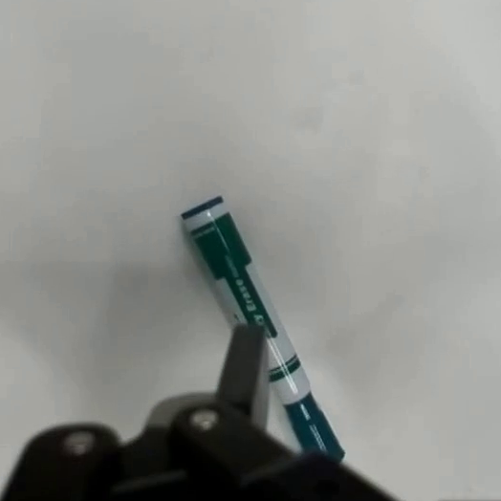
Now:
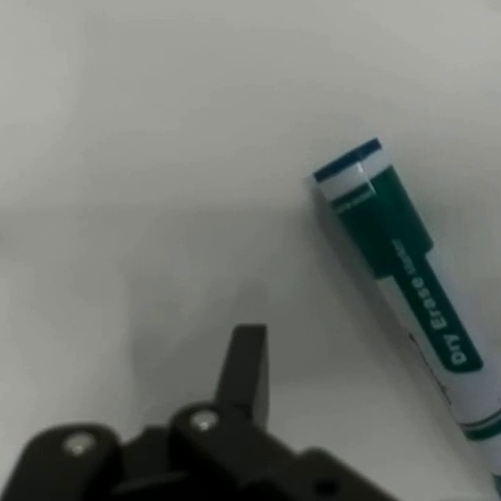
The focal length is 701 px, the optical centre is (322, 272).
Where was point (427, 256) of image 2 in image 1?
[246, 267]
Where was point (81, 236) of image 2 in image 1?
[28, 242]
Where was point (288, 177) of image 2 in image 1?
[166, 214]
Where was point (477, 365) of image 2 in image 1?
[274, 334]
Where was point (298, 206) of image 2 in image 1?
[171, 233]
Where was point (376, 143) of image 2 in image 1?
[220, 199]
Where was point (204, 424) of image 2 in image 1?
on the gripper
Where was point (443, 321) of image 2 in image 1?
[254, 306]
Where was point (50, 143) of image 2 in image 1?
[12, 181]
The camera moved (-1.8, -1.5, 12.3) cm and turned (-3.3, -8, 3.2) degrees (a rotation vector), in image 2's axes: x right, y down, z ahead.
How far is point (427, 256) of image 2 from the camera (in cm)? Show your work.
In image 1: (246, 267)
Lens distortion: small
Corrected for the turn = (246, 267) rotated by (3.3, 8, -3.2) degrees = (343, 228)
Parallax in x = 343 - 427 = -84 px
Pixels from centre = 343 - 322 = 21 px
Depth = (focal length * move right - pixels from centre * move ahead) / parallax = (701 * (-1.8) - 21 * 12.3) / (-84) = (-1261.8 - 258.3) / (-84) = -1520.1 / (-84) = 18.1 cm
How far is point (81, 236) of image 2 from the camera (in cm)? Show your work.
In image 1: (28, 242)
Lens distortion: small
Corrected for the turn = (28, 242) rotated by (3.3, 8, -3.2) degrees = (134, 217)
Parallax in x = 134 - 81 = 53 px
Pixels from centre = 134 - 322 = -188 px
Depth = (focal length * move right - pixels from centre * move ahead) / parallax = (701 * (-1.8) - (-188) * 12.3) / 53 = (-1261.8 - (-2312.4)) / 53 = 1050.6 / 53 = 19.8 cm
